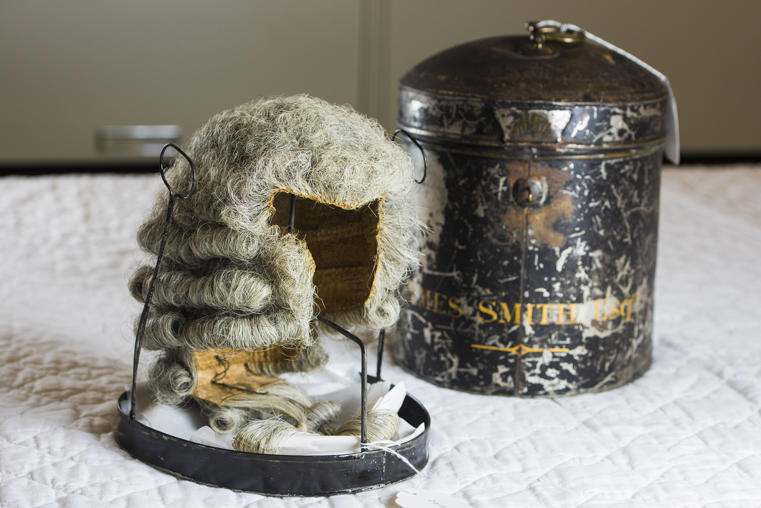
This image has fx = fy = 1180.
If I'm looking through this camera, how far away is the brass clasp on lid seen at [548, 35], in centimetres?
Approx. 94.5 cm.
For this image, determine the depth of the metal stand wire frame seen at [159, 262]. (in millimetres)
Approx. 773 mm.
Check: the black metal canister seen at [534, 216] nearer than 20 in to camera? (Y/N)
N.
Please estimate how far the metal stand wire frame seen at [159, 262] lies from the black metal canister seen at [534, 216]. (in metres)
Approx. 0.298 m.
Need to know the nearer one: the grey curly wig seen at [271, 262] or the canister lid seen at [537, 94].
The grey curly wig.
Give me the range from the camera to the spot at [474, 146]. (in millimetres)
Approx. 908 mm.
